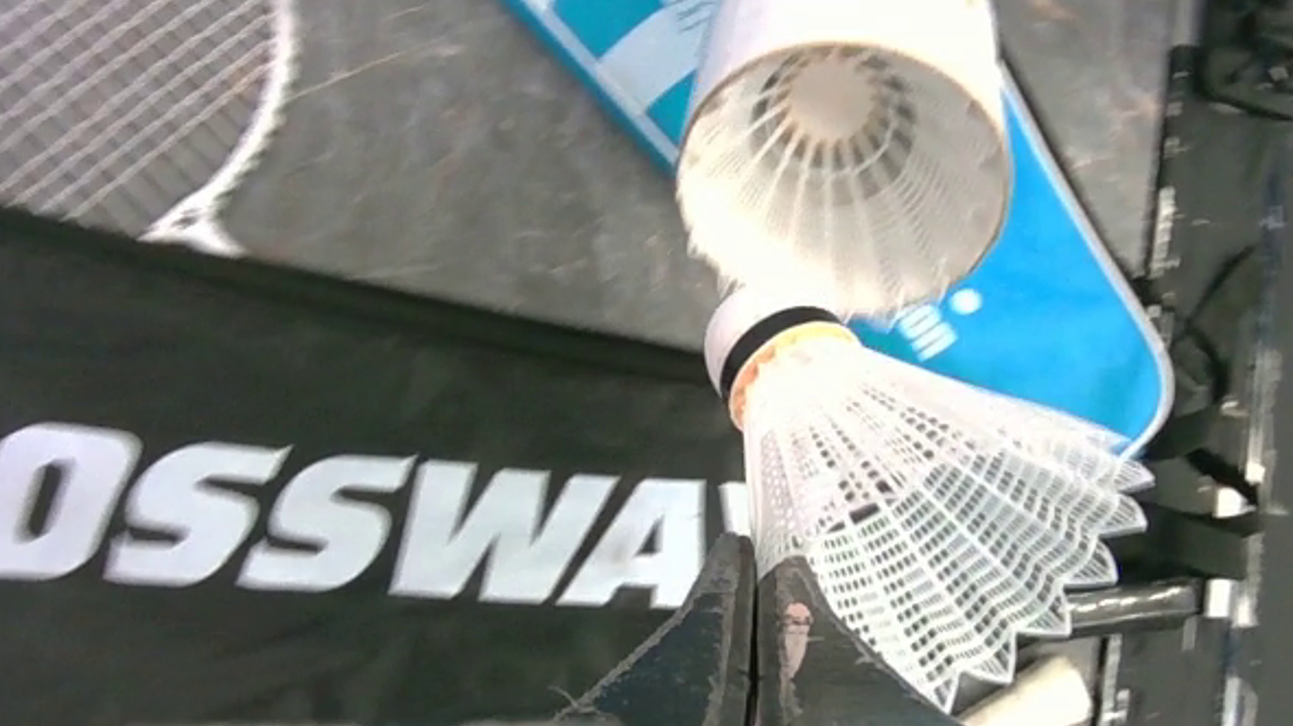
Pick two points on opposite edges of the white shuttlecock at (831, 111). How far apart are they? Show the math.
Real size ≈ 5.7 cm
Edge pixels: (692, 111), (1003, 111)
Apparent size = 1003 − 692 = 311 px
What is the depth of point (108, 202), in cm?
34.7
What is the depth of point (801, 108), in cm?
19.0
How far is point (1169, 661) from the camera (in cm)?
43.4
